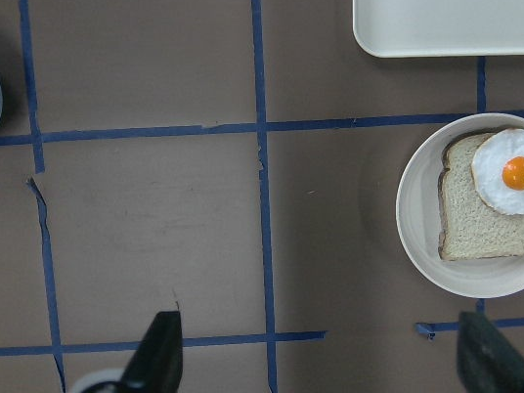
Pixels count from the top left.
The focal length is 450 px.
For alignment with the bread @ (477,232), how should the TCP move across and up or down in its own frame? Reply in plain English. It's 196 millimeters right and 57 millimeters down.
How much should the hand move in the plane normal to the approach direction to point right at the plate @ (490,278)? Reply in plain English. The gripper should go 216 millimeters right and 111 millimeters down.
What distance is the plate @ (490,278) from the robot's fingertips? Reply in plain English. 411 millimeters in a straight line.
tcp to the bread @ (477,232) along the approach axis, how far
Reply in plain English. Roughly 325 millimeters.
